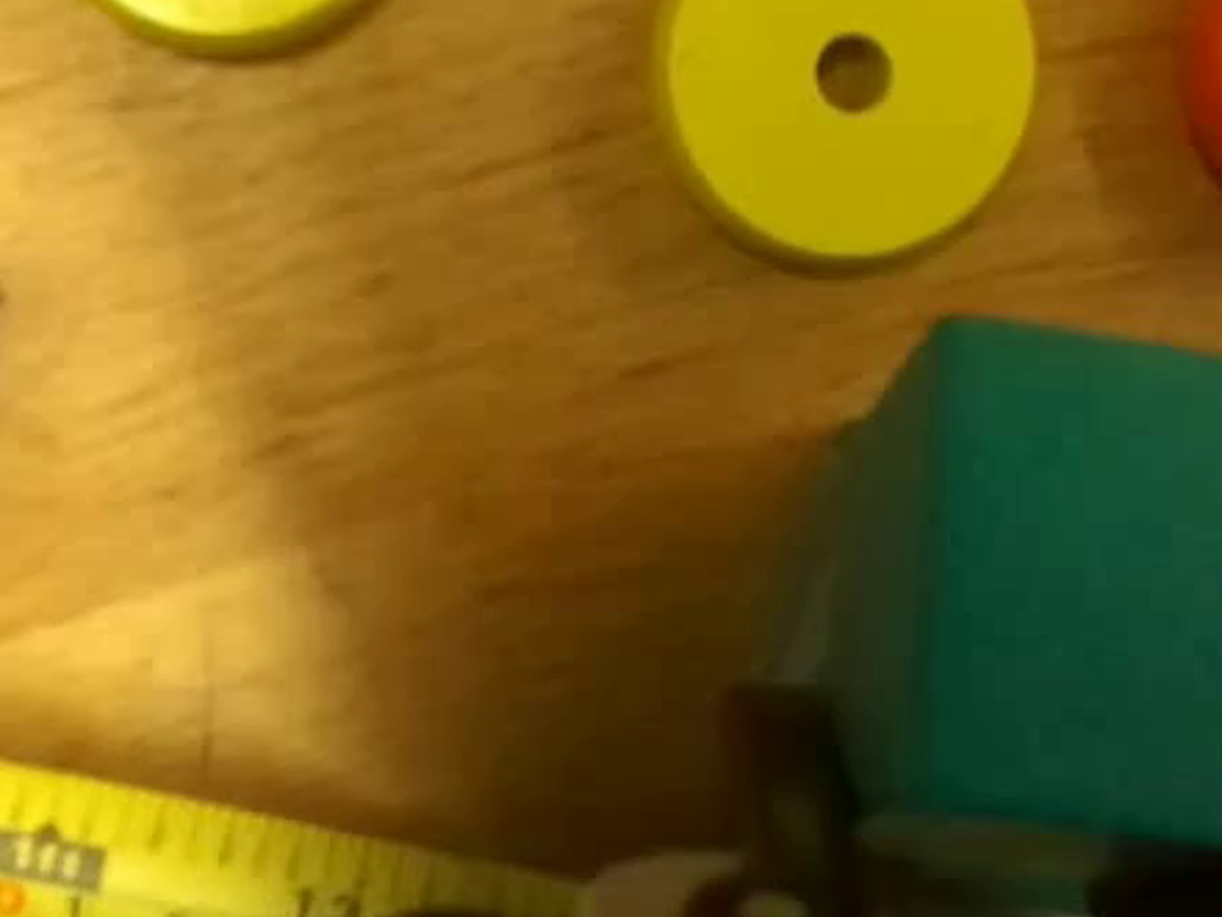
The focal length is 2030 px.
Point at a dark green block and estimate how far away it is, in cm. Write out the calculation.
Pixel: (1032, 569)
Edges: (997, 842), (1068, 334)
Size in the image = √((1068 - 997)² + (842 - 334)²) = 513 px
Real size ≈ 3.6 cm
Distance from the camera = focal length · real size / size in the image = 2030 · 3.6 / 513 = 14.2 cm
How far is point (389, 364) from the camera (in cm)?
20.3
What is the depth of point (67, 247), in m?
0.199
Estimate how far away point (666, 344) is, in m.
0.205
